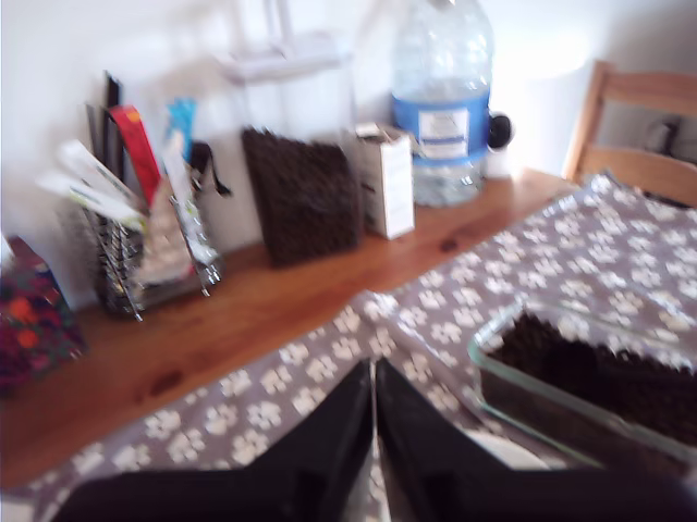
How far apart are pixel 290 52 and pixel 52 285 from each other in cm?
35.7

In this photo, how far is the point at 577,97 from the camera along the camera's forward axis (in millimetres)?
991

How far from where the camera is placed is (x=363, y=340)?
0.54m

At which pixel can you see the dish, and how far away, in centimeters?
(490, 375), 40.8 centimeters

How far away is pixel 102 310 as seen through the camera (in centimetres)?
64.5

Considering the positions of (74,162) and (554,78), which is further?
(554,78)

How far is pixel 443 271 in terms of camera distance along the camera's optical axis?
0.64 m

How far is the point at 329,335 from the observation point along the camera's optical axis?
55.3 centimetres

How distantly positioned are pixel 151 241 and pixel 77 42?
0.756 feet

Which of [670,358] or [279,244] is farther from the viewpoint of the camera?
[279,244]

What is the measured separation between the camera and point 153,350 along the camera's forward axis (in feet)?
1.85

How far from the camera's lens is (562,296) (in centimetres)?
57.2

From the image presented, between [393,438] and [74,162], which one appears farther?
[74,162]

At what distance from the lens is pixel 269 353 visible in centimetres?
53.5

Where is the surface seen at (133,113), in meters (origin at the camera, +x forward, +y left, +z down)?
(0.507, 0.228, -0.158)

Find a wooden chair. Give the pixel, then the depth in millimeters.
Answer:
(645,87), 811 millimeters

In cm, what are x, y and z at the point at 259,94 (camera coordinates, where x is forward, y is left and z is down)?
(67.6, 13.2, -23.8)

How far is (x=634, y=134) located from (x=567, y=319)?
1011mm

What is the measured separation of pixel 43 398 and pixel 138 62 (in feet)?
1.28
